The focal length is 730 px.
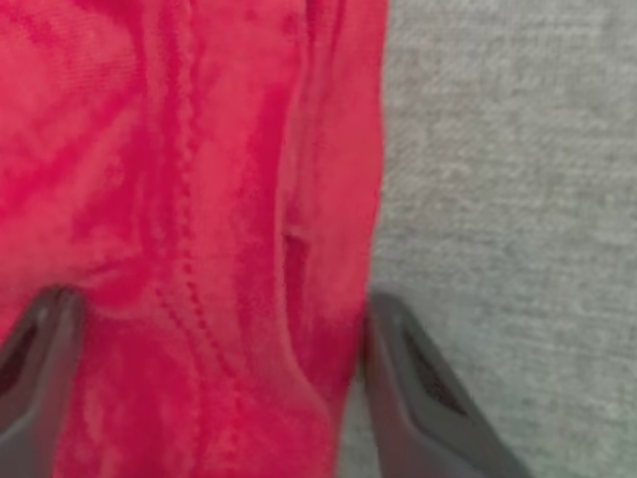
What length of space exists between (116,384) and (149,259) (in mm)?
20

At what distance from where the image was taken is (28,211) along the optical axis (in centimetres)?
9.4

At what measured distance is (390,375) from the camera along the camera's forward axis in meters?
0.087

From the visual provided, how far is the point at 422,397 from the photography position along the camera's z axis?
0.279 ft

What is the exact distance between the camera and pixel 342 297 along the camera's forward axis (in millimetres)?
94

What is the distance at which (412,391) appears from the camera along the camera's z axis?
85 millimetres

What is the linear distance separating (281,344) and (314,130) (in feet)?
0.089

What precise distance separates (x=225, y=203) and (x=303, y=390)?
0.027 m

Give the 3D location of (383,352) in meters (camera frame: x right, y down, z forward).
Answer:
(0.008, 0.014, 0.091)

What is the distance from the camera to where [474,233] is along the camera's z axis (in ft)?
0.305

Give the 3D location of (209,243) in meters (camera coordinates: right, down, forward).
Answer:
(-0.013, 0.001, 0.088)

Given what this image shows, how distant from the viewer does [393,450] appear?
0.280 feet

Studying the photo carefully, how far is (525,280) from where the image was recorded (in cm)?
9.4

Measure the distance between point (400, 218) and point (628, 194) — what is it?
26 mm

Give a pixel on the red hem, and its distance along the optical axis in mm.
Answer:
(221, 381), 97 mm
